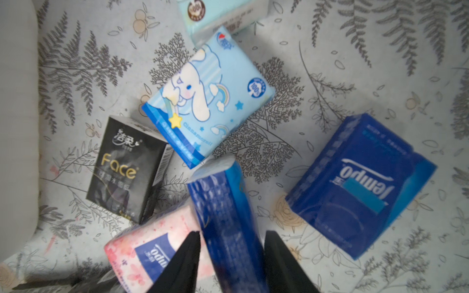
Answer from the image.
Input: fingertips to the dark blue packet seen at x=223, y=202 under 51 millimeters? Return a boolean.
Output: true
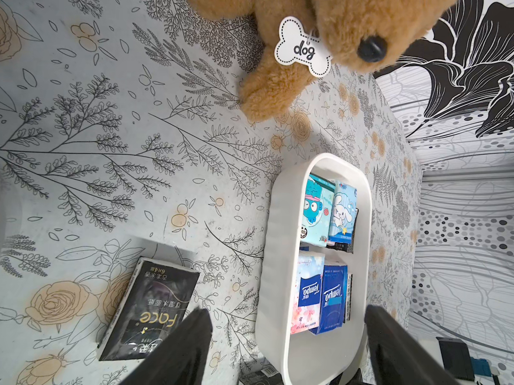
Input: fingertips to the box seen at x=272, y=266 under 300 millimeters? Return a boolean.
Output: true
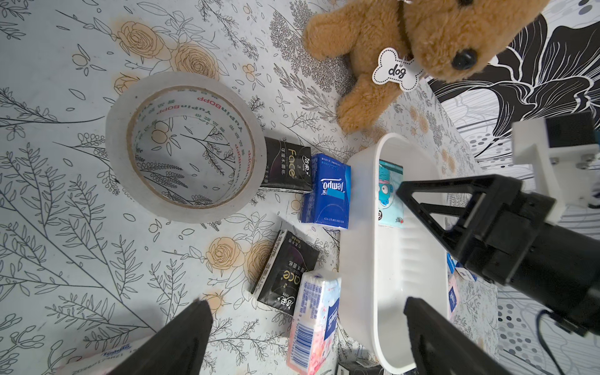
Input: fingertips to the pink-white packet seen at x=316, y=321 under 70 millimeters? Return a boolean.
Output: false
